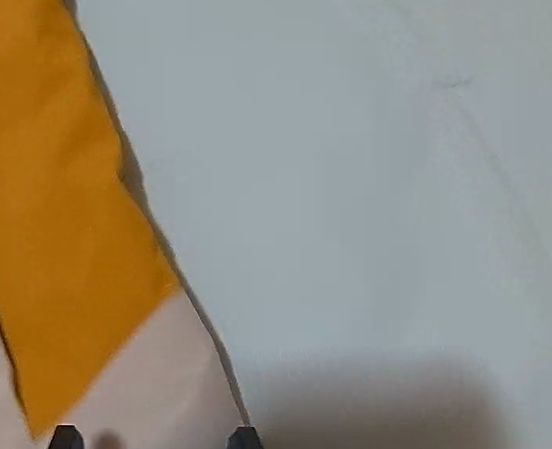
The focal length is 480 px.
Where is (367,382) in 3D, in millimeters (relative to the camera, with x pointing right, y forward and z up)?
(34, 162, -53)

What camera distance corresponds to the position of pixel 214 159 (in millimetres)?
194

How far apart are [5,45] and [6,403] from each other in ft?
0.548

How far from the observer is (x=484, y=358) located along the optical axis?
0.172 m

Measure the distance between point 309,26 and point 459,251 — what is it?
0.131m

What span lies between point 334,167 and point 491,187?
0.244ft

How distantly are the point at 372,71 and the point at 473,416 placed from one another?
157 millimetres

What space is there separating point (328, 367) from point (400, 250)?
0.055 meters

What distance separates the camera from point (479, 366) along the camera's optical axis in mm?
170

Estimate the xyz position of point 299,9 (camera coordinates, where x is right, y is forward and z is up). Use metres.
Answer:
(0.018, 0.242, 0.114)

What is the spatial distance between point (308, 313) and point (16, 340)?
10.4cm

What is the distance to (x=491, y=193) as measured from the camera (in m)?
0.204

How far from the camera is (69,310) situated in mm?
151

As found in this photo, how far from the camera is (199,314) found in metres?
0.165

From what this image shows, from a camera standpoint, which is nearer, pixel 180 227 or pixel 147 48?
pixel 180 227

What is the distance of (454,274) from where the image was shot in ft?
0.606

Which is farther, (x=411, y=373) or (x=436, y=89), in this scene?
(x=436, y=89)

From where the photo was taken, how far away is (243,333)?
0.164 metres

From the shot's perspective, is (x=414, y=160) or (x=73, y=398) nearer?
(x=73, y=398)

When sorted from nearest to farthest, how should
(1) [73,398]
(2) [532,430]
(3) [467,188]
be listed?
(1) [73,398] < (2) [532,430] < (3) [467,188]

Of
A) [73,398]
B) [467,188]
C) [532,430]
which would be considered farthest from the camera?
[467,188]

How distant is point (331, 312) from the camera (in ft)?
0.562

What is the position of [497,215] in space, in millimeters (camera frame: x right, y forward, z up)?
(99, 200, 7)
